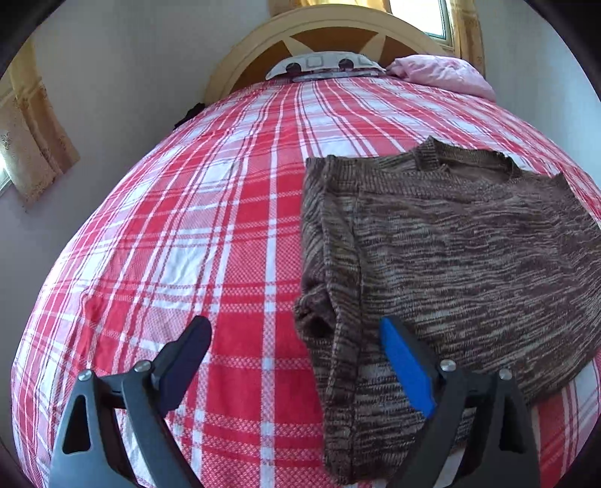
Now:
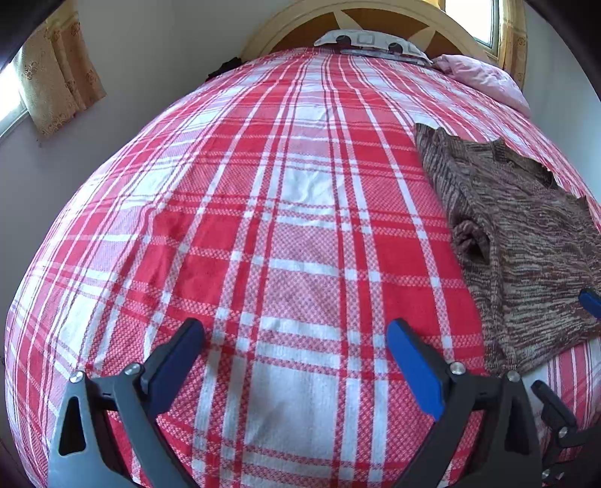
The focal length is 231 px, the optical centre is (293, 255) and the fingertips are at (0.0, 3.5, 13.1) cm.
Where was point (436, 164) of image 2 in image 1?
[315, 207]
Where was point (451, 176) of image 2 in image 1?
[320, 223]
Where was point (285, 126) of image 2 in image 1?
[189, 195]
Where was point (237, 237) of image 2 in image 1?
[126, 321]
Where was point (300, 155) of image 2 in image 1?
[187, 230]
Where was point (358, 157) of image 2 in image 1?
[237, 220]
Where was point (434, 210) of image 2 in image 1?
[298, 270]
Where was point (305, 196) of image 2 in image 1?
[179, 276]
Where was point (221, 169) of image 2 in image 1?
[131, 253]
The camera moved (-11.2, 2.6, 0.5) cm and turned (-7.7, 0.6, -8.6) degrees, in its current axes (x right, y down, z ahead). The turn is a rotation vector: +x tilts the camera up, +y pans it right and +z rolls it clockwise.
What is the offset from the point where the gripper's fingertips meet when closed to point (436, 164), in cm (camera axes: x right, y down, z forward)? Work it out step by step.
In image 1: (315, 207)
Lens distortion: too large to triangulate
Depth ≈ 17.4 cm
Right of the camera ≈ 13.5 cm
Down from the camera ≈ -8.6 cm
From the fingertips = (right, down, depth) − fingertips = (13.5, -8.6, 17.4) − (0.0, 3.5, 13.1) = (13.5, -12.1, 4.3) cm
Between the fingers? no
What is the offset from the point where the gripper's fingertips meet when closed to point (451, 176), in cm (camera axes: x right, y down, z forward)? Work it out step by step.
In image 1: (320, 223)
Lens distortion: too large to triangulate
Depth ≈ 15.9 cm
Right of the camera ≈ 13.9 cm
Down from the camera ≈ -6.9 cm
From the fingertips = (right, down, depth) − fingertips = (13.9, -6.9, 15.9) − (0.0, 3.5, 13.1) = (13.9, -10.4, 2.8) cm
Between the fingers? no
